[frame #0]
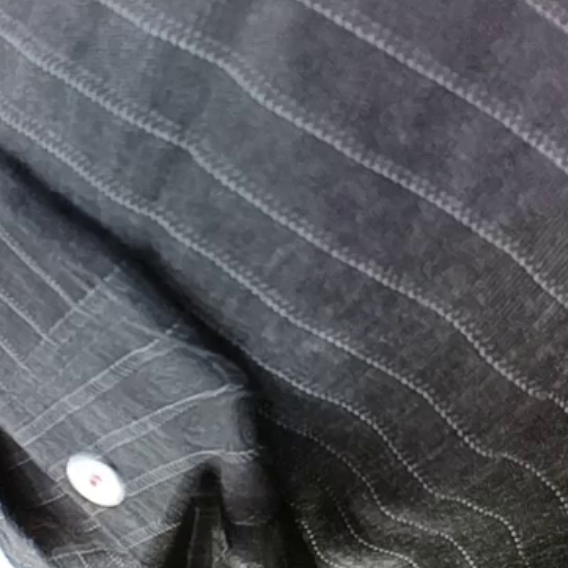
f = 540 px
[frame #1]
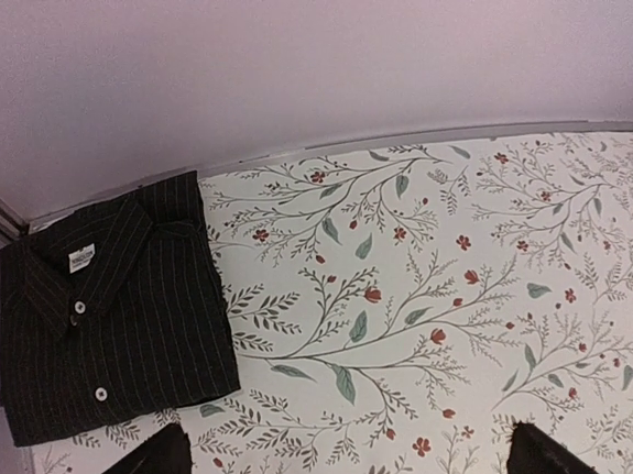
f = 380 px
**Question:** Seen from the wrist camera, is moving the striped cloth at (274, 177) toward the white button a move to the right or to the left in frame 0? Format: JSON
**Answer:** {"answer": "left"}

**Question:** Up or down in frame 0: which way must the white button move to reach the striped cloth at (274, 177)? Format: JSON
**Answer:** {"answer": "up"}

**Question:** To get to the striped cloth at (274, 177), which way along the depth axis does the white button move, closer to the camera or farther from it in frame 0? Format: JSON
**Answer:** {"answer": "closer"}

